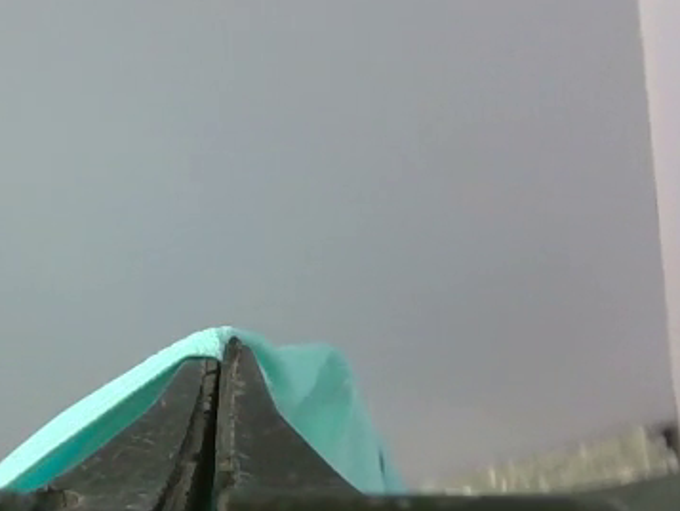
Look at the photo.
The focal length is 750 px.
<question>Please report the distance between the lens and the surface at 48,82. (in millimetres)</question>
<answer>577</answer>
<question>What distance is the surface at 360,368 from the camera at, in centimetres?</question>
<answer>76.1</answer>
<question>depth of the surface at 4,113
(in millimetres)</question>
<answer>584</answer>
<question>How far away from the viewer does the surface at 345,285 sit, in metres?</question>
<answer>0.708</answer>
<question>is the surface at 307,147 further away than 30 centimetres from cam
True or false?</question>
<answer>true</answer>
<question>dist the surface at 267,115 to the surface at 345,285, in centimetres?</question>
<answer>18.2</answer>
